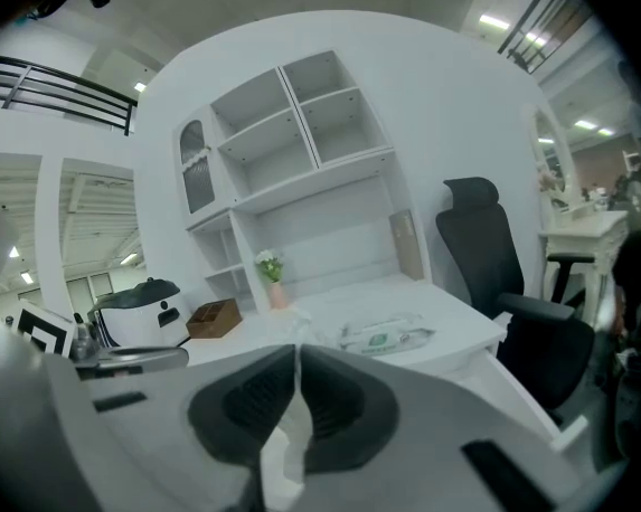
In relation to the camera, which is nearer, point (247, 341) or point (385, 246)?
point (247, 341)

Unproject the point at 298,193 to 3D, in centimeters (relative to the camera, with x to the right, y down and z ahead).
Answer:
(-10.1, -28.8, 75.5)

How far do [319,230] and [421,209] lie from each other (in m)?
0.50

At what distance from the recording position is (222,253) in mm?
875

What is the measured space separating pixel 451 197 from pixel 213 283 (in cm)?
125.5

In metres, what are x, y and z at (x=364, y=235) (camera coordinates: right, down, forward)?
(0.213, -0.101, 0.817)

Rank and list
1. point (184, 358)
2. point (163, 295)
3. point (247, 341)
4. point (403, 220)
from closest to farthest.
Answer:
point (184, 358) < point (247, 341) < point (403, 220) < point (163, 295)

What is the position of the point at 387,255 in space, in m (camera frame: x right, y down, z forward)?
(0.331, -0.004, 0.811)

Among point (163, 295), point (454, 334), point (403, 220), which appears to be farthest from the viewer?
point (163, 295)

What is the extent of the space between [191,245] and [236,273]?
0.31 m

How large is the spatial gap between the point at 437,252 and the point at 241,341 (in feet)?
3.01

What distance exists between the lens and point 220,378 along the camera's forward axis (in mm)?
55

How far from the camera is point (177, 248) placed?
94.7 centimetres

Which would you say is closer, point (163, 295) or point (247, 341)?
point (247, 341)

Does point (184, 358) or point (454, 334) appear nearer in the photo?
point (184, 358)

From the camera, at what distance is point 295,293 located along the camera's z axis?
2.960ft

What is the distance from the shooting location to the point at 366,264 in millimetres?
831

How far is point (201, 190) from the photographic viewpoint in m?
0.65

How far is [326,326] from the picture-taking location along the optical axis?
0.48 m

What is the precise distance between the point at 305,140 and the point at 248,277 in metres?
0.60

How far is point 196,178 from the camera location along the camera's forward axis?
2.109 feet

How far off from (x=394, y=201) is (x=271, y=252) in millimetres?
595

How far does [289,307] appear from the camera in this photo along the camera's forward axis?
2.373 feet
